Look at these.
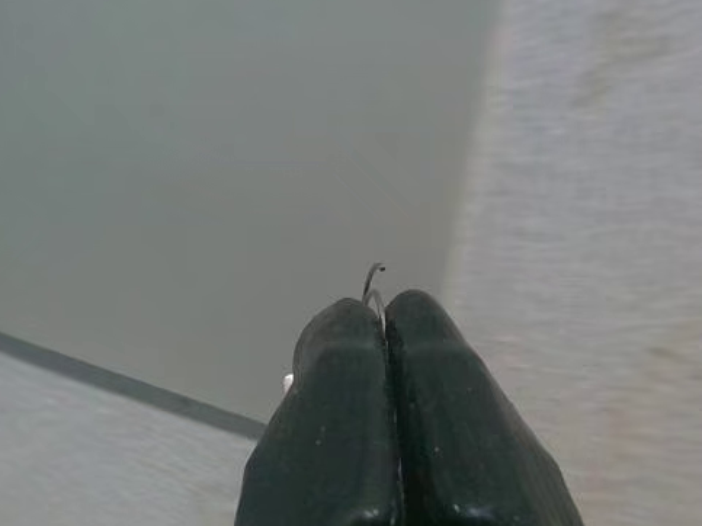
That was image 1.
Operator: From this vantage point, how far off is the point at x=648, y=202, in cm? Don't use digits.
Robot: eleven centimetres
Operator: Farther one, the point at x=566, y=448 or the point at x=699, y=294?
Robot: the point at x=566, y=448
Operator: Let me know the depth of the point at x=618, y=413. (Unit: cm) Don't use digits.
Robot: thirteen centimetres
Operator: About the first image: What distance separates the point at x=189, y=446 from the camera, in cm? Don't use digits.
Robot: eighteen centimetres
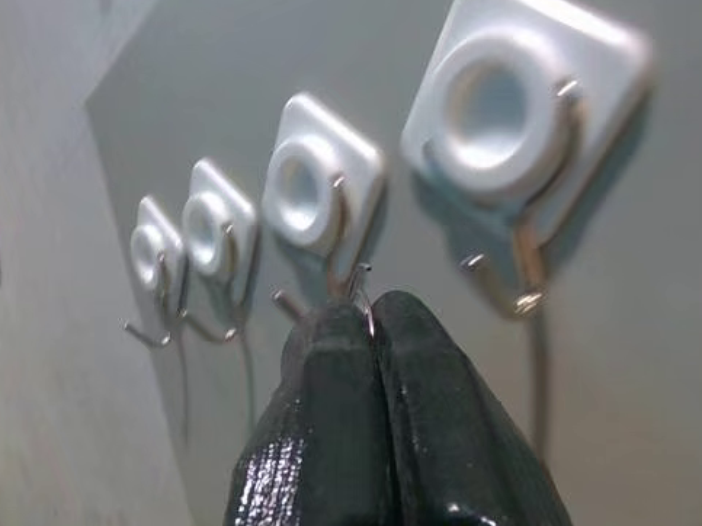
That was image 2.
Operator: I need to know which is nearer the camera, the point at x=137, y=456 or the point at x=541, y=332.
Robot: the point at x=541, y=332
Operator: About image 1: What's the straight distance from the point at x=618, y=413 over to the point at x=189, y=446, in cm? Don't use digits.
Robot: twelve centimetres
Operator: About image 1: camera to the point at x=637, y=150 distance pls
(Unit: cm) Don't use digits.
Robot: eleven centimetres
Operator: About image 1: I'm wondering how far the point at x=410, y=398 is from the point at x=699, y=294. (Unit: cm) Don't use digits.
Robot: eight centimetres
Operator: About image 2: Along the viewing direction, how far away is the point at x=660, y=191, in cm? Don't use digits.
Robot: ten centimetres
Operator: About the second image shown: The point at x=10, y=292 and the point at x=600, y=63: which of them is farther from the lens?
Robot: the point at x=10, y=292
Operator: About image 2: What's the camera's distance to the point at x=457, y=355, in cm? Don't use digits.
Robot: eight centimetres
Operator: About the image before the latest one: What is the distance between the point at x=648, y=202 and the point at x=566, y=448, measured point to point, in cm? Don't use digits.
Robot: six centimetres
